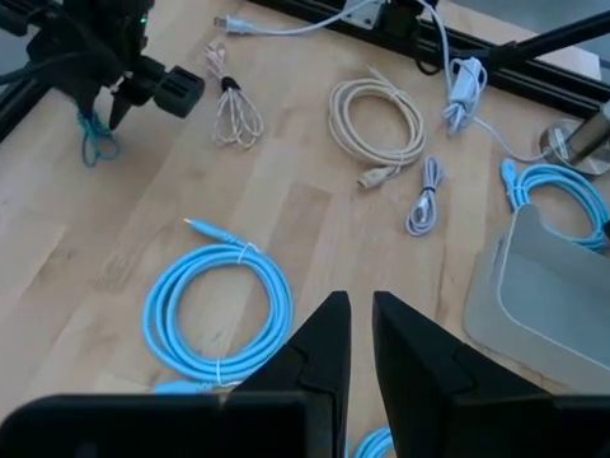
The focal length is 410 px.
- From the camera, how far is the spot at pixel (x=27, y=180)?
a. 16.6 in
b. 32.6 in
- a.
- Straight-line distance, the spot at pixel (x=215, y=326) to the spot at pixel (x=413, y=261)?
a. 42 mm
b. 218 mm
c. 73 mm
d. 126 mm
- b.
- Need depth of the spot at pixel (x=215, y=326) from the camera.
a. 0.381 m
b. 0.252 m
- a.
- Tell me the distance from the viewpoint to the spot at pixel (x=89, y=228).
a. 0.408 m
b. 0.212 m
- a.
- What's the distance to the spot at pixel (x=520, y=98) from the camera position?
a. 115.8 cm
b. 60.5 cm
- b.
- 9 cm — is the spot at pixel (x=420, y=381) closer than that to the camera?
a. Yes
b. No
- a.
